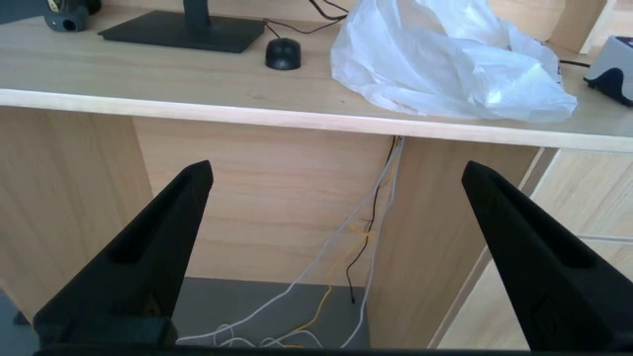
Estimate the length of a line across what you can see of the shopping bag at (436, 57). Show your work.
Actual size ≈ 29.4 cm
Edge pixels: (330, 52), (558, 63)
Size in the image = √((558 - 330)² + (63 - 52)²) = 228 px
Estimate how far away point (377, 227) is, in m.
1.012
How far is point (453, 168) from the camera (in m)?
0.572
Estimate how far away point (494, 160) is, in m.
0.456
